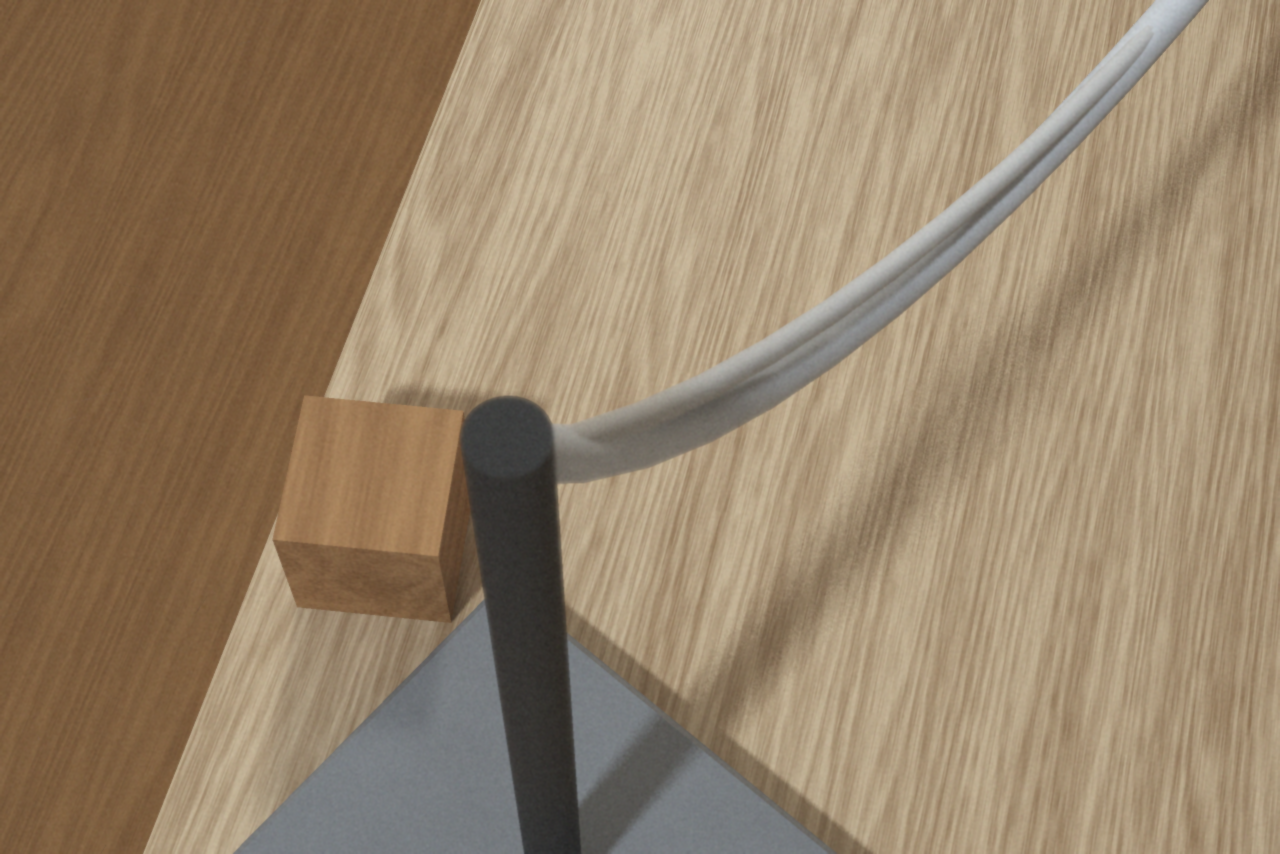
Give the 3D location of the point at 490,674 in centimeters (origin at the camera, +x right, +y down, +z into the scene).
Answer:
(-3.8, 6.2, 48.5)

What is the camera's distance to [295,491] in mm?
481

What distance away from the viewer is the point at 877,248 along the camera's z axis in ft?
1.86

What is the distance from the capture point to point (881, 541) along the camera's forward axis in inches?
20.50

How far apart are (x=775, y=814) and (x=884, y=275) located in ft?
0.52

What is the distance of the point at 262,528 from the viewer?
1417 mm

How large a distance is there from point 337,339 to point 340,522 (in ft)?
3.40

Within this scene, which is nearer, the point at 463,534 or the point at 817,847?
the point at 817,847

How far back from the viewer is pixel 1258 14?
2.006 feet

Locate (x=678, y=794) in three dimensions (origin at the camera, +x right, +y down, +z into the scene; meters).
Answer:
(0.009, 0.090, 0.471)

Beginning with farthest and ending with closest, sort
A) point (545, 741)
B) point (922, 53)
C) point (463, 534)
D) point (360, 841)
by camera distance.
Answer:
point (922, 53) > point (463, 534) > point (360, 841) > point (545, 741)

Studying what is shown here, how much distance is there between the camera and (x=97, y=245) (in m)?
1.54

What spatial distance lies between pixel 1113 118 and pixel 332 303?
1.00 meters

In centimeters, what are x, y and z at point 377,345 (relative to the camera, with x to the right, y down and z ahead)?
(-7.5, -2.3, 55.0)

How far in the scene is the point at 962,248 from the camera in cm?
39.4

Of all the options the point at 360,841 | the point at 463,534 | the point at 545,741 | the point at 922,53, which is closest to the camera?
the point at 545,741

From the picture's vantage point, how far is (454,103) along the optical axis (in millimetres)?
592

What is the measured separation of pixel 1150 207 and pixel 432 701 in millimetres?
261

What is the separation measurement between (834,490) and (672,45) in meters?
0.16

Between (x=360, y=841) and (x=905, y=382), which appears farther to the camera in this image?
(x=905, y=382)

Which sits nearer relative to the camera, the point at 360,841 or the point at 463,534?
the point at 360,841

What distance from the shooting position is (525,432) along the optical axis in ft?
0.89

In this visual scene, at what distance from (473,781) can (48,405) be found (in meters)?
1.08
